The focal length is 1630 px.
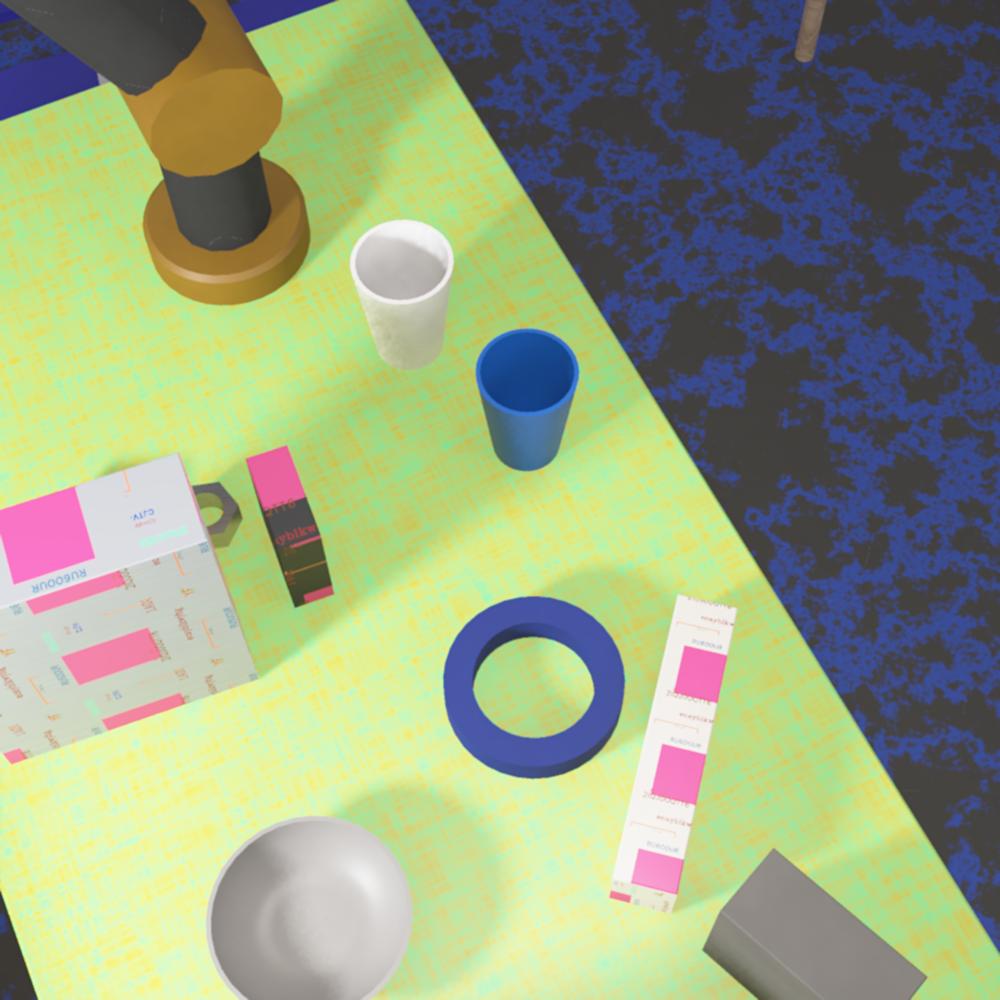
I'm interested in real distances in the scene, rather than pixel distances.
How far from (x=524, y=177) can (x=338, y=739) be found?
145.2cm

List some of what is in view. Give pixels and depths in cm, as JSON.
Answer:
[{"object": "box", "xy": [673, 755], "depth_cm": 95.8}]

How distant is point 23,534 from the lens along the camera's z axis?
33.78 inches

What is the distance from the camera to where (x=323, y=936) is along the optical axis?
0.951m

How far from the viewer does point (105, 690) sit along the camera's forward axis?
3.163 ft

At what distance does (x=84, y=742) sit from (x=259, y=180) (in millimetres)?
395

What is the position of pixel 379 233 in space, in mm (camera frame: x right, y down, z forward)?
(-80, -177, 1081)

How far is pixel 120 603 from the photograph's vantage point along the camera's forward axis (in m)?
0.880

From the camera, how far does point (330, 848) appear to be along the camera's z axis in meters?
0.967

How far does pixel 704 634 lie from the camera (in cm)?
99.4

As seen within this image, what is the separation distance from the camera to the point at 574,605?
102.7 cm

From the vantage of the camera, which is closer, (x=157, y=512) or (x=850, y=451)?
(x=157, y=512)

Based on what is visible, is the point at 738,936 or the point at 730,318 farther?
the point at 730,318

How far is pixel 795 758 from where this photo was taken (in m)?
1.004

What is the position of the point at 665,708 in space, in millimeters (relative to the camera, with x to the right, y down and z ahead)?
(99, 124, 972)

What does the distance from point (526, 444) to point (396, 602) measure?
13.3 cm

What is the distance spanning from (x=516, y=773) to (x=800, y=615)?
3.517ft
